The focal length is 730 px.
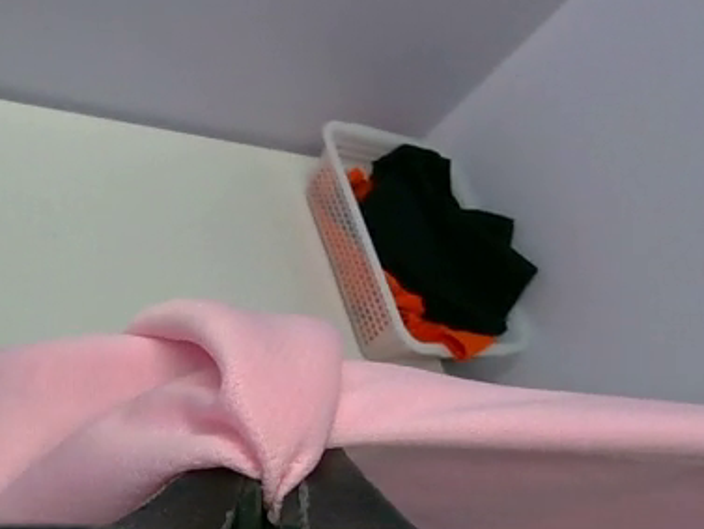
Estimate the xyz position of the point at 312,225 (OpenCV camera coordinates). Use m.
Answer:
(-0.055, -0.053, 1.026)

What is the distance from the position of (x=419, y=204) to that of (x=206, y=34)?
1.228ft

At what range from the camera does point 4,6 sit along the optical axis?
71.9 cm

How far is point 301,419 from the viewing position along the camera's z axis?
0.118 metres

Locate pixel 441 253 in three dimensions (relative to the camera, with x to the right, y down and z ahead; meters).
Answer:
(0.123, -0.014, 1.019)

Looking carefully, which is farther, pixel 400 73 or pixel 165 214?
pixel 400 73

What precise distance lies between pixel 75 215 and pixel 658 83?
70.0 cm

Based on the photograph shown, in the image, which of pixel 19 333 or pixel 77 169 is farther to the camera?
pixel 77 169

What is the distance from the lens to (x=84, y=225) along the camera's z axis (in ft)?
2.591

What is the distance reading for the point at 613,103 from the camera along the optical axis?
3.138 feet

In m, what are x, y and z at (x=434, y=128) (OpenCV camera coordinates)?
(0.128, -0.212, 1.173)

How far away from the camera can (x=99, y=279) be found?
2.510 feet

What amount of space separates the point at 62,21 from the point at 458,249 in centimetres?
57.0

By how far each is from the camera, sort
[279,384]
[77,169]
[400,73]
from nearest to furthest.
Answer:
[279,384] → [77,169] → [400,73]

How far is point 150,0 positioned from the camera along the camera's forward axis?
77.4cm

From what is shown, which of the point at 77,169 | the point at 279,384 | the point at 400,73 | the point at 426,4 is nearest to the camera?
the point at 279,384

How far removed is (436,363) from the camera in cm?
103.5

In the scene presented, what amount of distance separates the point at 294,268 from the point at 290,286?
0.105 ft

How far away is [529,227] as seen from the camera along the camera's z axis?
104.1cm

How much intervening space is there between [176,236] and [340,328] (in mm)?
242

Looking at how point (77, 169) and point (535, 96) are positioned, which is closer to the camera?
point (77, 169)

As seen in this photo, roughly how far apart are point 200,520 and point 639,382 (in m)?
0.921

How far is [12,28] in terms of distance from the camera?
747mm
